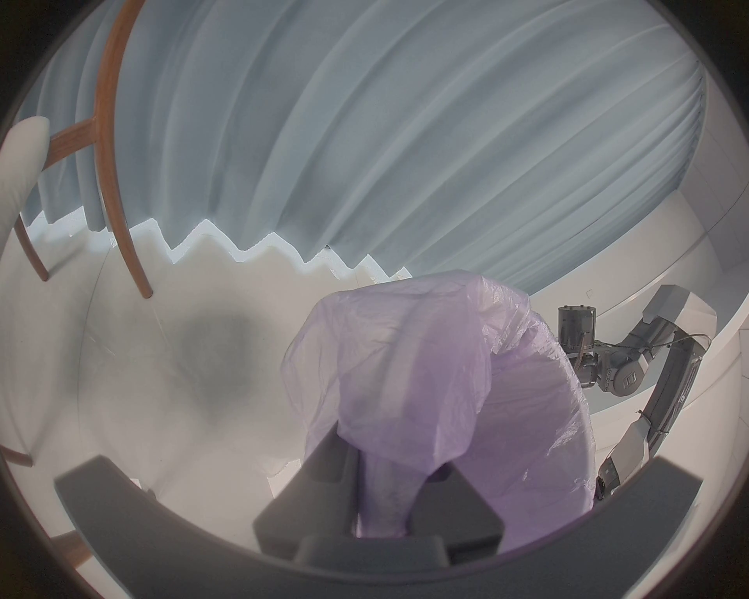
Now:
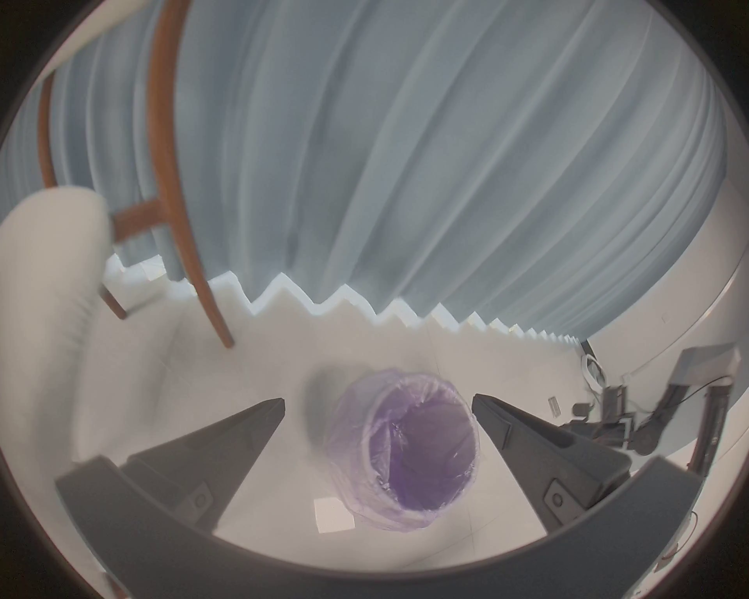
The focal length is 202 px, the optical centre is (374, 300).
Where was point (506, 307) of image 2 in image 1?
[436, 264]
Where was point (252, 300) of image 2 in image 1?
[172, 246]
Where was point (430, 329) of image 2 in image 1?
[360, 281]
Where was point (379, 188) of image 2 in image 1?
[310, 125]
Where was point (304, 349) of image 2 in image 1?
[228, 296]
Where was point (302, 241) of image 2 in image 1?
[227, 180]
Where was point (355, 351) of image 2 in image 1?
[281, 298]
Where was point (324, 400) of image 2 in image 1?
[249, 348]
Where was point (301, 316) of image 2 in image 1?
[224, 263]
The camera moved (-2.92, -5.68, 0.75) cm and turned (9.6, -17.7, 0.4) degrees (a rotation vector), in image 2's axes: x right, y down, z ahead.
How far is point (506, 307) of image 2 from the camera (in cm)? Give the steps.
Match in image 1: (436, 264)
Lens distortion: too large to triangulate
Depth ≈ 78.9 cm
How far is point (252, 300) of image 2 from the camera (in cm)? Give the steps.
Match in image 1: (172, 246)
Lens distortion: too large to triangulate
Depth ≈ 49.2 cm
